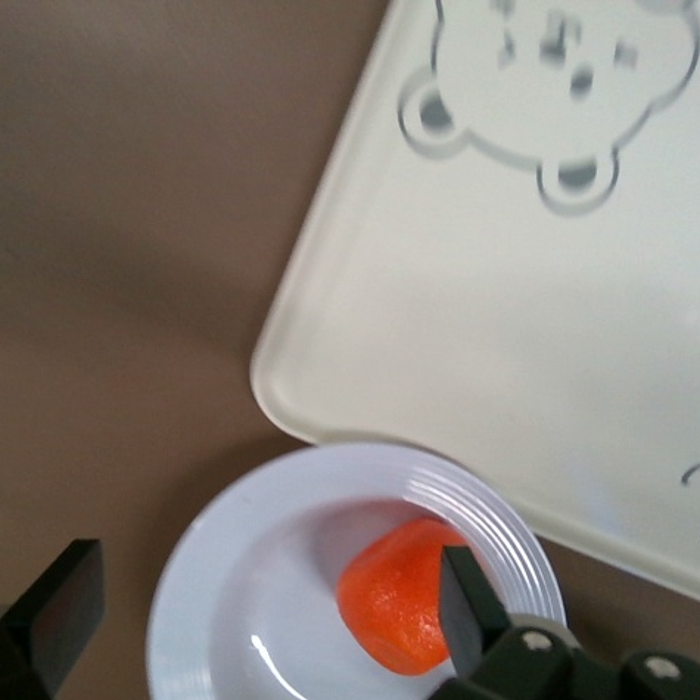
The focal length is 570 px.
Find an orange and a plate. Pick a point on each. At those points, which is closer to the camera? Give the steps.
Orange: at (386, 590), depth ~ 28.6 cm
Plate: at (246, 632), depth ~ 33.3 cm
Compare the depths: 28.6 < 33.3
Closer: orange
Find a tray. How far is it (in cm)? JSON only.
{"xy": [528, 291], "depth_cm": 27.4}
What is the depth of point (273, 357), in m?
0.296
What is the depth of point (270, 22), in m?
0.255
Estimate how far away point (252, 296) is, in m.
0.294
